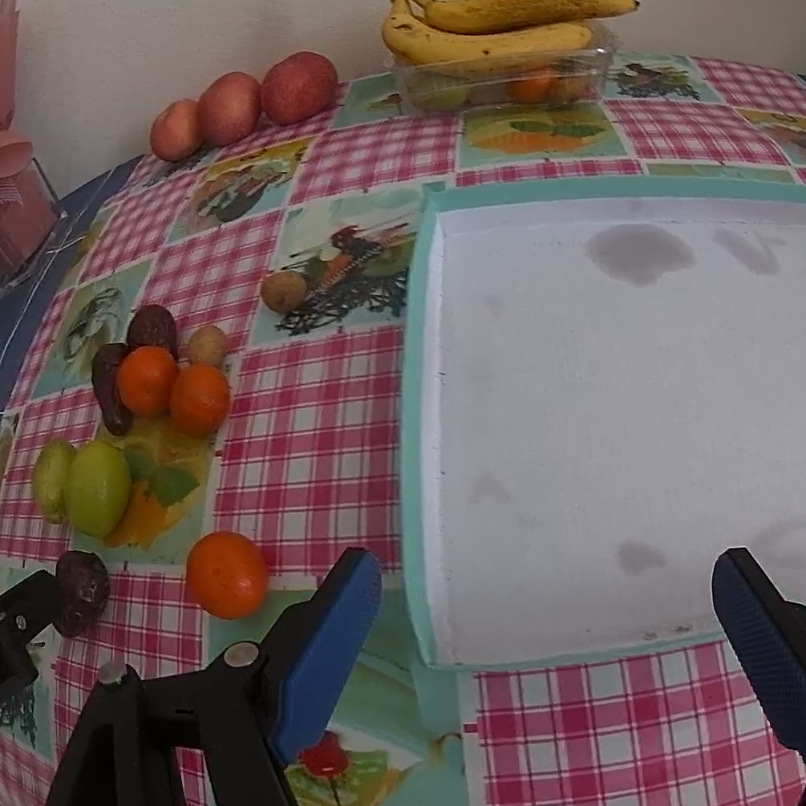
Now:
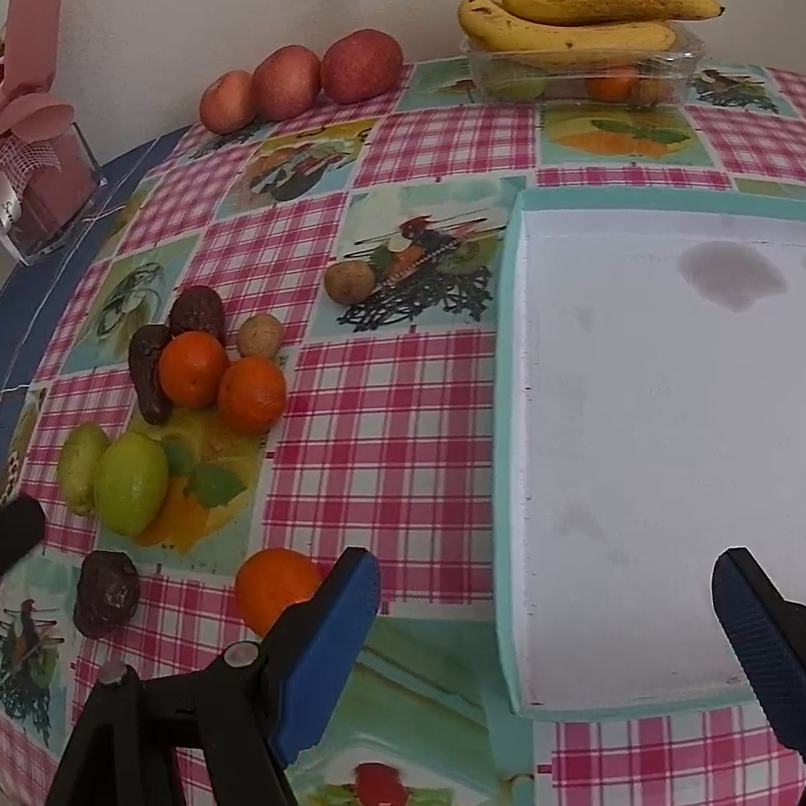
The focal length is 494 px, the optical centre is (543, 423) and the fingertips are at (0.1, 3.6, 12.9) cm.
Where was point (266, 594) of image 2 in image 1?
[215, 577]
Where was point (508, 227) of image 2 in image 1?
[422, 228]
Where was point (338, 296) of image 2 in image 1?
[274, 305]
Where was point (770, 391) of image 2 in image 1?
[678, 359]
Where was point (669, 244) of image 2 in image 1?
[578, 231]
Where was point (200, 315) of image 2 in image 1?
[154, 332]
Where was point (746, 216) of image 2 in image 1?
[656, 198]
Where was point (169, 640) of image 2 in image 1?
[136, 630]
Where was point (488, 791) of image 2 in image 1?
[419, 752]
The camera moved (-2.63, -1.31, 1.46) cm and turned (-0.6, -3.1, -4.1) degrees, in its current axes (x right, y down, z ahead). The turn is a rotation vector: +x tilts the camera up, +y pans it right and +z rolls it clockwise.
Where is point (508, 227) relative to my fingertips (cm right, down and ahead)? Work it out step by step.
In image 1: (422, 228)
Lens distortion: too large to triangulate
Depth by eye ≈ 21.6 cm
Right of the camera ≈ -1.6 cm
Down from the camera ≈ -9.1 cm
From the fingertips = (right, down, depth) - fingertips = (-1.6, -9.1, 21.6) - (0.1, 3.6, 12.9) = (-1.7, -12.7, 8.7) cm
Would closing now pinch that exact spot? no
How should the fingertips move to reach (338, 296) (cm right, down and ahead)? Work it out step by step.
In image 1: (274, 305)
Lens distortion: too large to triangulate
Depth by eye ≈ 23.0 cm
Right of the camera ≈ -10.5 cm
Down from the camera ≈ -6.5 cm
From the fingertips = (right, down, depth) - fingertips = (-10.5, -6.5, 23.0) - (0.1, 3.6, 12.9) = (-10.6, -10.1, 10.1) cm
Would closing now pinch that exact spot? no
